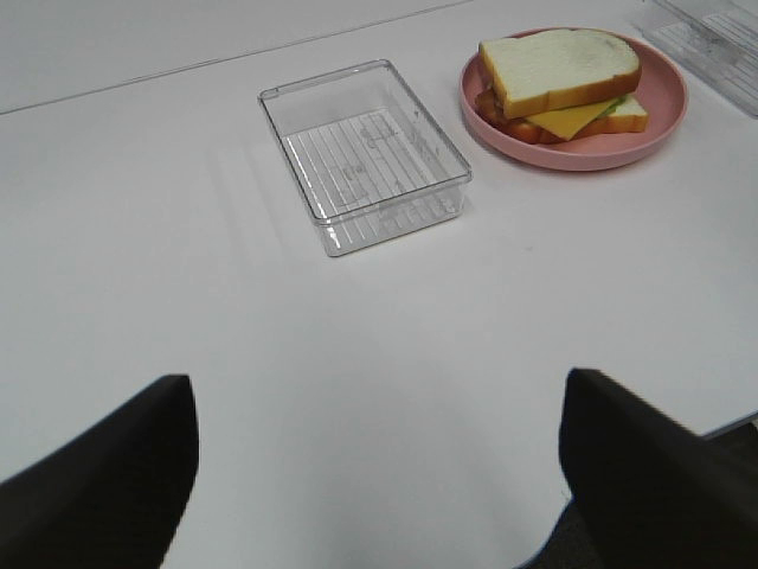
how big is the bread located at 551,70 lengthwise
0.135 m
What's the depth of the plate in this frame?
0.569 m
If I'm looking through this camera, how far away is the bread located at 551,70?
0.538 m
